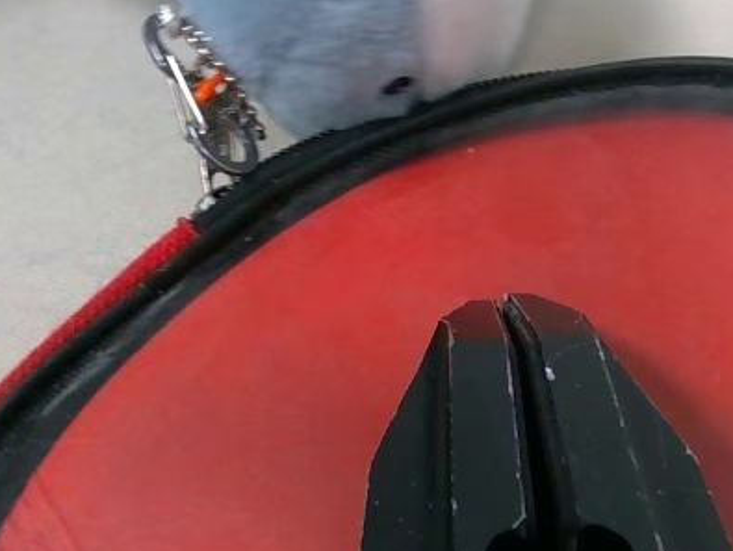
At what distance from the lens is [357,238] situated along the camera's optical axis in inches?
4.59

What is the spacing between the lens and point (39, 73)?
0.186 metres

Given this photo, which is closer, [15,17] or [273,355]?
[273,355]

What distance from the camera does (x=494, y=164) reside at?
4.71 inches

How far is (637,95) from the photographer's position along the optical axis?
0.407 ft

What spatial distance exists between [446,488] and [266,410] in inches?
1.81

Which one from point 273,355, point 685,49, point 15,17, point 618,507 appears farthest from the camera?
point 15,17

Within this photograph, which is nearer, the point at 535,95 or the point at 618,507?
the point at 618,507

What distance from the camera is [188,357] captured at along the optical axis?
111 millimetres

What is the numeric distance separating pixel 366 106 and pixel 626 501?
0.075 meters

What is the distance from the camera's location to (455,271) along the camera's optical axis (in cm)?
11.1

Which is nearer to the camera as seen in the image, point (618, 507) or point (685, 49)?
point (618, 507)

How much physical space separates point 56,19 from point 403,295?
143 millimetres

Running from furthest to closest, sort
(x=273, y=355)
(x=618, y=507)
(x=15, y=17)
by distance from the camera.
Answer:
1. (x=15, y=17)
2. (x=273, y=355)
3. (x=618, y=507)

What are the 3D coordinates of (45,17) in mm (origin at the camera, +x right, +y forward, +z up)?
(-86, 199, 69)

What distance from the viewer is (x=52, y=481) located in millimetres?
106

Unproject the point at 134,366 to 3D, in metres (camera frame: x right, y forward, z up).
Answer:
(-0.034, 0.112, -0.013)

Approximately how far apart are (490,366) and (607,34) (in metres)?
0.110

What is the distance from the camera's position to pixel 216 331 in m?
0.112

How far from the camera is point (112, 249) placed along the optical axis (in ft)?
0.490

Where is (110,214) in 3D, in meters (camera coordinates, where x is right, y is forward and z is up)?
(-0.052, 0.154, 0.013)

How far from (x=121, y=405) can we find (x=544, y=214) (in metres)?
0.069

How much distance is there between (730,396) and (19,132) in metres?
0.159
